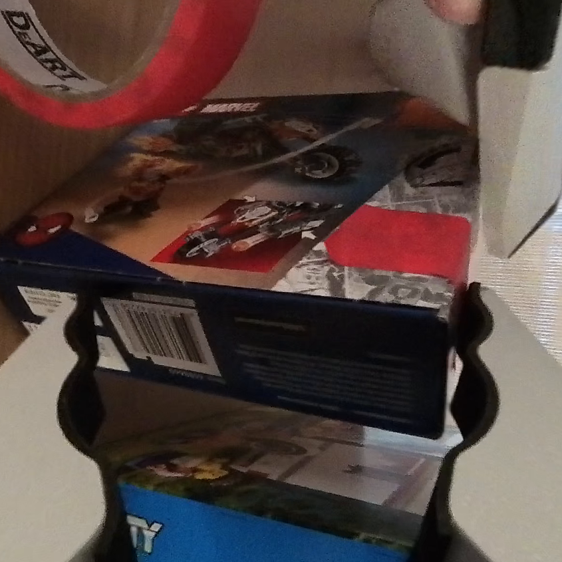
estimated depth of the spot at pixel (113, 393) = 226 millimetres
less depth (the spot at pixel (18, 237) vs the spot at pixel (314, 312)) = The spot at pixel (314, 312)
more remote of the spot at pixel (179, 169) and the spot at pixel (52, 421) = The spot at pixel (179, 169)
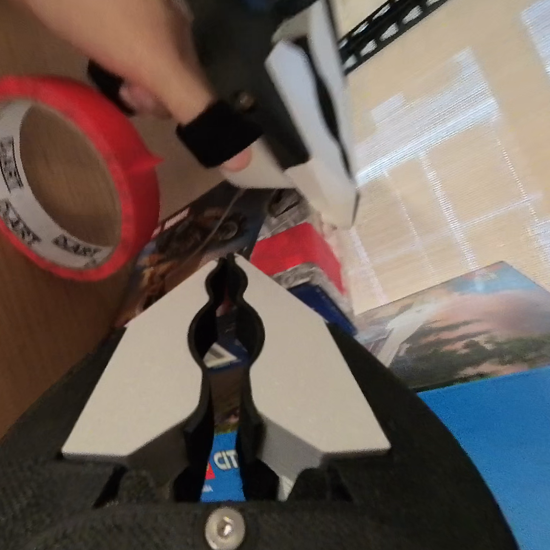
estimated depth of the spot at pixel (298, 319) = 100 millimetres
less depth (the spot at pixel (419, 41) vs the spot at pixel (137, 344)) = The spot at pixel (137, 344)
more remote of the spot at pixel (486, 435) and the spot at pixel (74, 341) = The spot at pixel (74, 341)
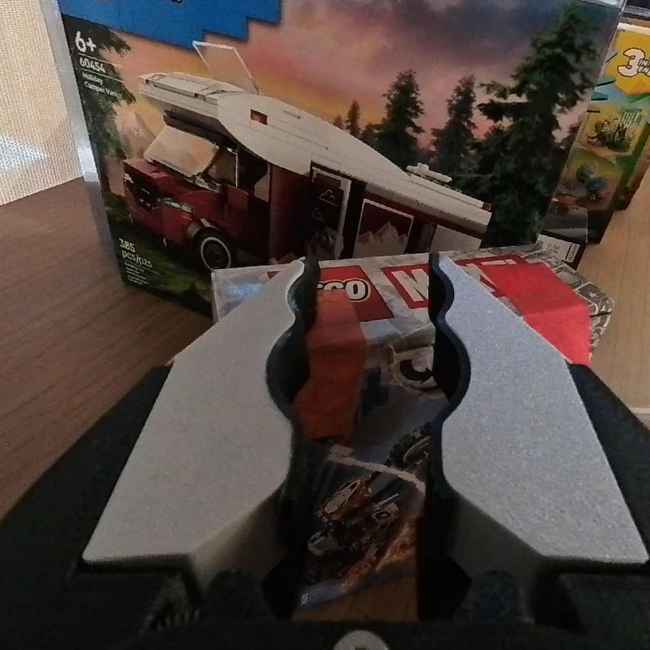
estimated depth of the spot at pixel (32, 113) = 450 millimetres
less depth (the spot at pixel (184, 282) vs the spot at pixel (173, 121)) = The spot at pixel (173, 121)
more remote of the spot at pixel (267, 255) and the spot at pixel (337, 155) = The spot at pixel (267, 255)
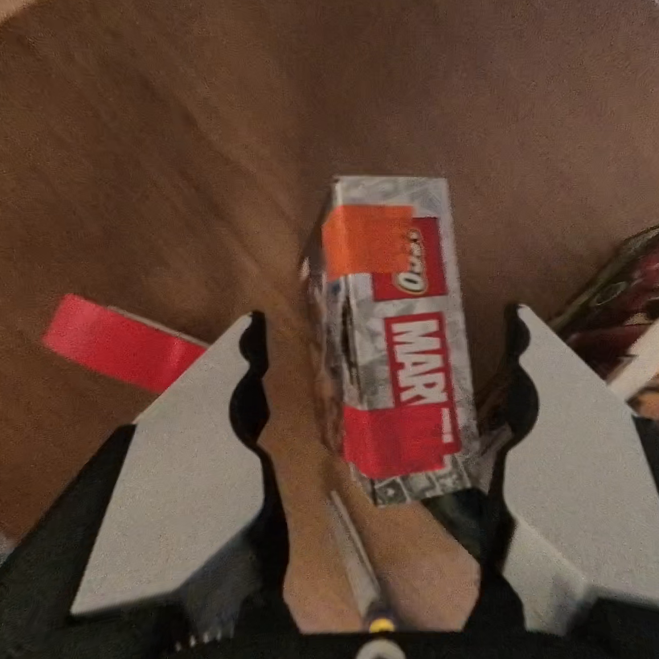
estimated depth of the spot at pixel (650, 334) = 190 millimetres
less depth (the spot at pixel (361, 478) vs the spot at pixel (42, 37)) = The spot at pixel (361, 478)
more remote of the spot at pixel (545, 147) and the spot at pixel (174, 585) = The spot at pixel (545, 147)
